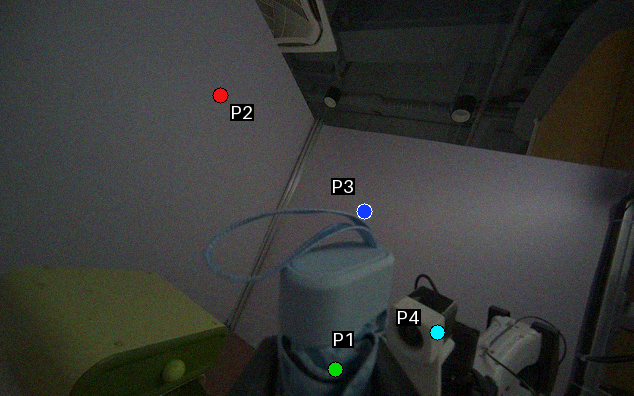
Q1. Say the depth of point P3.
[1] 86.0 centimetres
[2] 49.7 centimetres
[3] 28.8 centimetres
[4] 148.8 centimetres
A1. 1

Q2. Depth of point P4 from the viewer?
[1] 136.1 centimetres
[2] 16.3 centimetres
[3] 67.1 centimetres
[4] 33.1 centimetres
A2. 2

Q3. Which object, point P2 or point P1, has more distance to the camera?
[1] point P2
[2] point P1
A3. 1

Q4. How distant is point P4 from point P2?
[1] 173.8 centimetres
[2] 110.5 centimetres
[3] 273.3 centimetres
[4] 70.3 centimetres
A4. 4

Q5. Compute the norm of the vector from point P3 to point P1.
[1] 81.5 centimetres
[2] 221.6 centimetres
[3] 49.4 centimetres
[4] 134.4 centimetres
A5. 1

